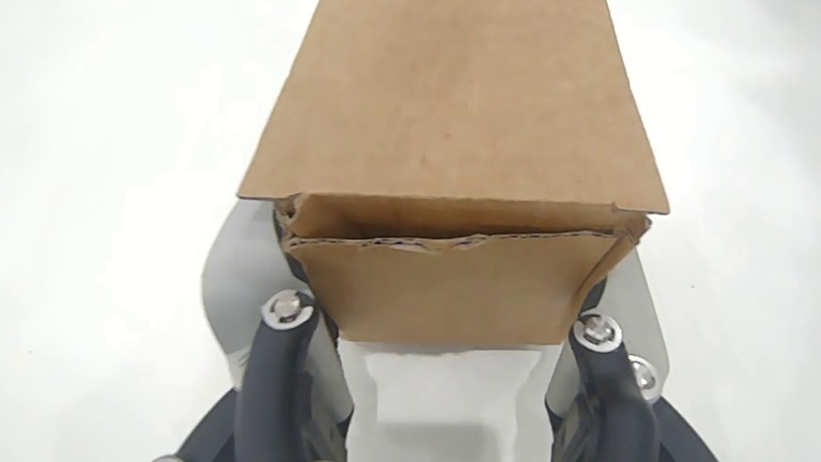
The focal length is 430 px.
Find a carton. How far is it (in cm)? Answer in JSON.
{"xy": [450, 103], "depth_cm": 9.5}
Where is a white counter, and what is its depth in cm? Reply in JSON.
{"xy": [63, 193], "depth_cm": 18.2}
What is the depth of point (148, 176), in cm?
18.7
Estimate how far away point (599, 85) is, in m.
0.097
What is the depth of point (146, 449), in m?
0.141
